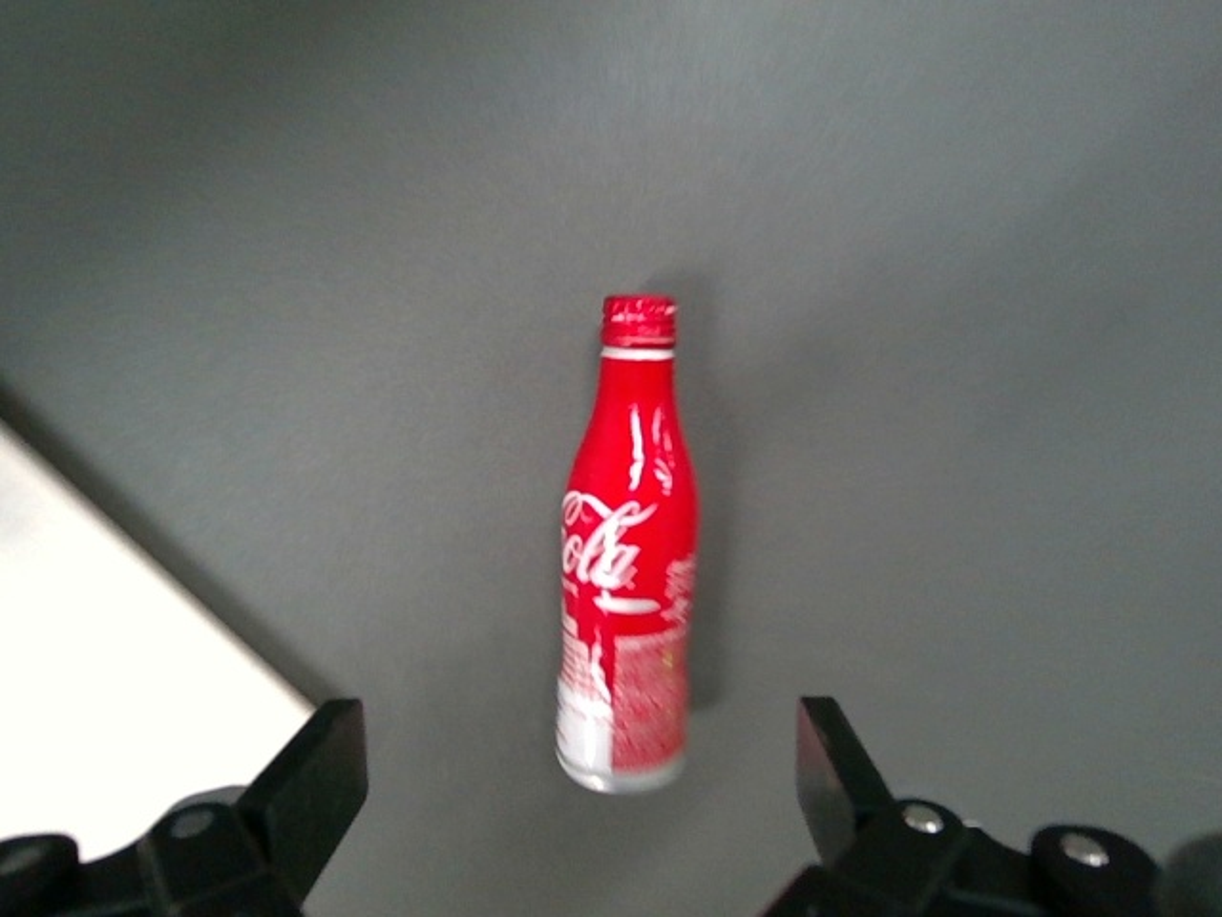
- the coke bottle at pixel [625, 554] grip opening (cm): 4.7
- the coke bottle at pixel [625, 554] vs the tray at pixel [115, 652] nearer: coke bottle
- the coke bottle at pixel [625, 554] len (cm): 17.7
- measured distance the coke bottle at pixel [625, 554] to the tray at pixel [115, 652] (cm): 22.8
